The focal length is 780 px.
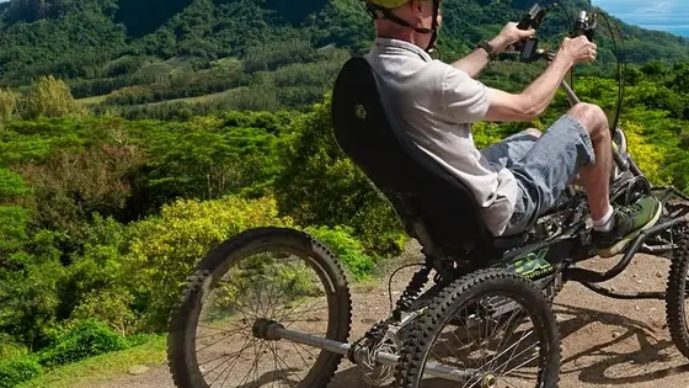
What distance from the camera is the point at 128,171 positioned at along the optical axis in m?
46.8

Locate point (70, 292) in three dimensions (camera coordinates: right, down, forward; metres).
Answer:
(-9.21, 3.34, 25.56)

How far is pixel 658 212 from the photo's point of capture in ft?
16.9

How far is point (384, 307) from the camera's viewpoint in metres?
7.17

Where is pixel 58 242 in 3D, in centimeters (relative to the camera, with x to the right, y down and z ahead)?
(-1497, 257, 3948)

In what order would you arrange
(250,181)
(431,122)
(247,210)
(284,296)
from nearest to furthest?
(431,122) → (284,296) → (247,210) → (250,181)

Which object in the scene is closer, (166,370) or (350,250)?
(166,370)

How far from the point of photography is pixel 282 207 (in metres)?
18.8

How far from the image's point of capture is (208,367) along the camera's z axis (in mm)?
4199

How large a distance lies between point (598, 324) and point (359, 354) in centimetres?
276

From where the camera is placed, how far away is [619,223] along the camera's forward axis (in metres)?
4.82

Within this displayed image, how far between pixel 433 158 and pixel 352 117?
42 centimetres

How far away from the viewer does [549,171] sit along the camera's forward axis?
426cm

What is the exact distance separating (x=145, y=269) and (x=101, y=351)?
8.63 metres

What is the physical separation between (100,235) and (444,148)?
36360 millimetres

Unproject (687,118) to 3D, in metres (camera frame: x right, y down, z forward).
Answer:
(17.60, -4.03, 43.09)

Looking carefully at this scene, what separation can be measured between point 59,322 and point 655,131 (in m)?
22.0

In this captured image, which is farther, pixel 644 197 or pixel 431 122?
pixel 644 197

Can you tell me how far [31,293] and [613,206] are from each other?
25.4 meters

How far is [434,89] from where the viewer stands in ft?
11.6

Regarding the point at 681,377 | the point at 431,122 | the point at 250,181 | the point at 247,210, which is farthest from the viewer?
the point at 250,181

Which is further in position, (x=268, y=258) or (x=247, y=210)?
(x=247, y=210)

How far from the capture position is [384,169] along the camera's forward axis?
3737 millimetres
